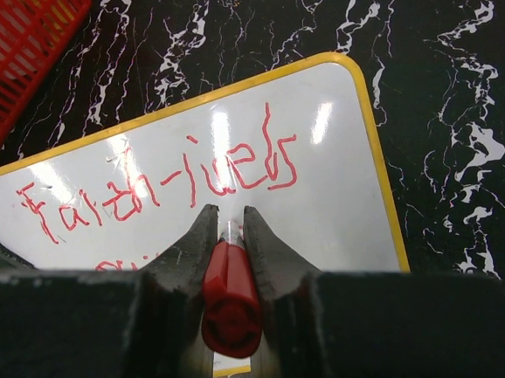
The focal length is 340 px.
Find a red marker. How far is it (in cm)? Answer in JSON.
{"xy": [231, 323], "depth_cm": 7.3}
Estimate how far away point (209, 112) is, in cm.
21.8
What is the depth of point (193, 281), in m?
0.073
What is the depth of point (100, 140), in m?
0.230
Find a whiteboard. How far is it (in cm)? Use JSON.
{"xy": [282, 141], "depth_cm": 21.7}
